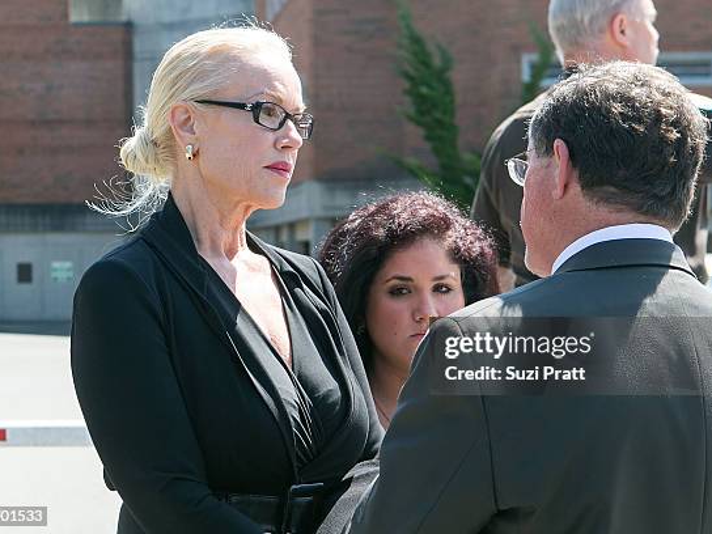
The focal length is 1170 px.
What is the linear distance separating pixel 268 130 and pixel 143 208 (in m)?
0.53

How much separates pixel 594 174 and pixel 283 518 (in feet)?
3.46

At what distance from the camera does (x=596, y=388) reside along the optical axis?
1.81 m

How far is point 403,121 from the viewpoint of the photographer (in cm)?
2594

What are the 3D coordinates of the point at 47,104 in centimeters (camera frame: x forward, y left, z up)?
(3729, 984, 520)

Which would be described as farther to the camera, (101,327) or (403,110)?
(403,110)

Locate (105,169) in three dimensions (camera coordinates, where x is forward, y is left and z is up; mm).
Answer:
(38009, 8153, 3172)

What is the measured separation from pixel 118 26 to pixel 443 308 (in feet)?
116

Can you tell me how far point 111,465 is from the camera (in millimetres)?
2397

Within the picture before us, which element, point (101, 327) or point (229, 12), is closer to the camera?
point (101, 327)

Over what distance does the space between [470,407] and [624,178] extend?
46 centimetres

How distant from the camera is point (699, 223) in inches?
147

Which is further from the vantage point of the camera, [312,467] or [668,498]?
[312,467]

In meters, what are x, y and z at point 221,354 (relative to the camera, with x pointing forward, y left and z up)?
(2.50, 0.29, -0.19)

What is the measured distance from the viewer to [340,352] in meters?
2.83

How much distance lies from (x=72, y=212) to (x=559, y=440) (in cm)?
3592

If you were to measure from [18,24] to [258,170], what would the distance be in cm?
3662

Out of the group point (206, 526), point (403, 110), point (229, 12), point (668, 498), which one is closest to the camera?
point (668, 498)

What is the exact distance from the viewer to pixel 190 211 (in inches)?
108

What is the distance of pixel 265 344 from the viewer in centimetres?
261

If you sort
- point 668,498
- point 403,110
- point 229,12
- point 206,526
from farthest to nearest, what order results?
1. point 229,12
2. point 403,110
3. point 206,526
4. point 668,498

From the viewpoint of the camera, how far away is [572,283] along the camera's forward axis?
1.87 metres

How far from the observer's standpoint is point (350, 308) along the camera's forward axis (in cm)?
342
